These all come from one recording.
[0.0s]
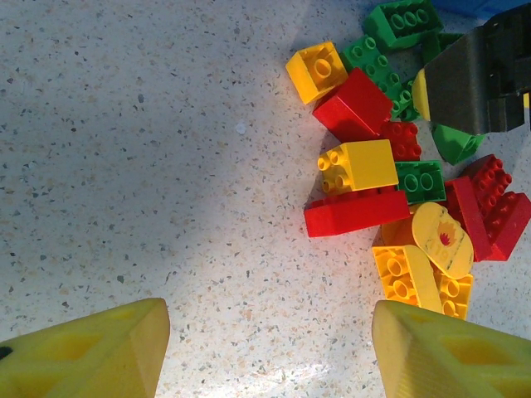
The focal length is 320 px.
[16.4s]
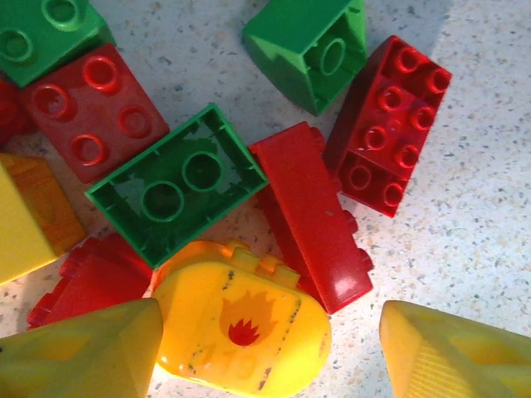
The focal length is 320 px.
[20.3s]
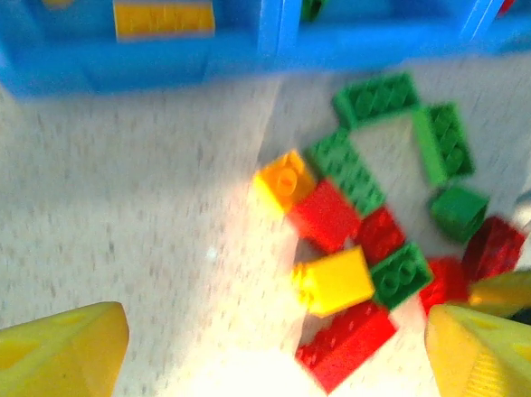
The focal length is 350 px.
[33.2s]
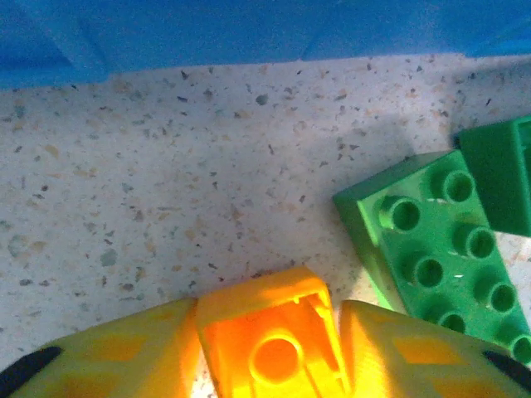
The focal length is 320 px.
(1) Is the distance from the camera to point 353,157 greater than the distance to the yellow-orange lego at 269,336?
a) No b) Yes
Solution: b)
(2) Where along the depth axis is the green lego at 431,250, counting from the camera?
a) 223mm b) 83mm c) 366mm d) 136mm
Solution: b)
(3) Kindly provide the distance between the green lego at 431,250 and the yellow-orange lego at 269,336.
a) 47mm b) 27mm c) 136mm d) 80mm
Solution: a)
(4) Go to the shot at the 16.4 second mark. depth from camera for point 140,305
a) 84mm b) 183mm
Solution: a)
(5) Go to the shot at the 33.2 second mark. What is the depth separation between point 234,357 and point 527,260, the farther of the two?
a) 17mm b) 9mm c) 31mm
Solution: c)
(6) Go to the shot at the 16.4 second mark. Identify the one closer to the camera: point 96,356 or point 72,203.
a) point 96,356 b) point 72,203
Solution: a)
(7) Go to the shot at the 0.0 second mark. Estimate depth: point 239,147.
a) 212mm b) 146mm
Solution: a)
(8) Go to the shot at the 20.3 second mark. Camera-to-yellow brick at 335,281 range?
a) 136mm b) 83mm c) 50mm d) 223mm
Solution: d)
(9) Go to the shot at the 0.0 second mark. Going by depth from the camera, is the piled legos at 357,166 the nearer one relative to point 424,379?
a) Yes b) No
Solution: b)
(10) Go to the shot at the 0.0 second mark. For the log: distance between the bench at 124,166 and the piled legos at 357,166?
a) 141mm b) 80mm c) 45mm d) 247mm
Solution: a)
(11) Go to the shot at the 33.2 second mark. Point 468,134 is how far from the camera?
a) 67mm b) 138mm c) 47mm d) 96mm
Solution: d)
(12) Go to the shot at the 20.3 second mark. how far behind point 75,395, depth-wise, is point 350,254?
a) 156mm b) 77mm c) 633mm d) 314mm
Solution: a)
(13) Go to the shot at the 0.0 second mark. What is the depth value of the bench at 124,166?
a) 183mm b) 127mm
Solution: a)
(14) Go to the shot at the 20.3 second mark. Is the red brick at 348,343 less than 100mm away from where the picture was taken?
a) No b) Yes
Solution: a)
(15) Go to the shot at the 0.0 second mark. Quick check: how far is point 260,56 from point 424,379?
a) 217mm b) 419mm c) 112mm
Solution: a)
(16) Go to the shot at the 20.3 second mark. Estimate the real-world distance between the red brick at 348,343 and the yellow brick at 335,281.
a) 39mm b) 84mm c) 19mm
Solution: a)
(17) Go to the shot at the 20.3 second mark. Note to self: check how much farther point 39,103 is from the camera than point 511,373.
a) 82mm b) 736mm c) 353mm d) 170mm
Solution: d)
